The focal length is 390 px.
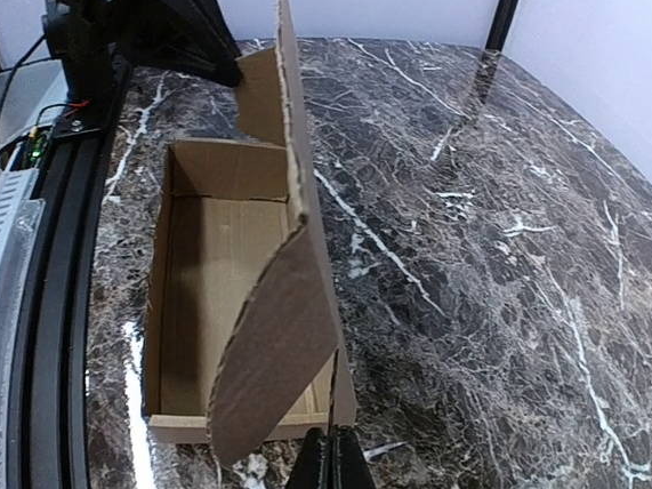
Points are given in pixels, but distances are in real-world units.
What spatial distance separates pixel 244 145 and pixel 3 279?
0.219 metres

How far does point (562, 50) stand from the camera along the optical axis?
1.924 ft

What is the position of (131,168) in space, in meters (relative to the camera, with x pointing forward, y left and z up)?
(0.333, 0.183, 0.071)

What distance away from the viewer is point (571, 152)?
1.487ft

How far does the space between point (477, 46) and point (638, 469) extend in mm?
843

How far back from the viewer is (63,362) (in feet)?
0.675

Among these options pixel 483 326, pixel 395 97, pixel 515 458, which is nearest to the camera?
pixel 515 458

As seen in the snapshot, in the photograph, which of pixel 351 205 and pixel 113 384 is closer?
pixel 113 384

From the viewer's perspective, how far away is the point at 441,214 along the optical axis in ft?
1.095

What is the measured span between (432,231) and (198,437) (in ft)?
0.777

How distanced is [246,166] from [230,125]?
0.137m

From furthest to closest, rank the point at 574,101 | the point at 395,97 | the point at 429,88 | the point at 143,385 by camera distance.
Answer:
the point at 574,101
the point at 429,88
the point at 395,97
the point at 143,385

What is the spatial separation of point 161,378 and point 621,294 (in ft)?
1.265

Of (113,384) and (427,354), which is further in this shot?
(427,354)

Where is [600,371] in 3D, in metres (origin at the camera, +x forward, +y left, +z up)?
(0.240, -0.211, -0.098)

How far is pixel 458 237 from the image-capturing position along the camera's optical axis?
1.041 ft

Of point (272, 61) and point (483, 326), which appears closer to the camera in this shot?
point (272, 61)

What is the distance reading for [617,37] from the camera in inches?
18.29

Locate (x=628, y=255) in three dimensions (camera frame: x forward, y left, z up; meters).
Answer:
(0.331, -0.322, -0.012)

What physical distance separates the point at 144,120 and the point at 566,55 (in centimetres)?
71.6

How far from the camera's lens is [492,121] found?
1.551ft

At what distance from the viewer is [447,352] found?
0.802 feet

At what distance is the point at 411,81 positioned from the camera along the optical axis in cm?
52.0
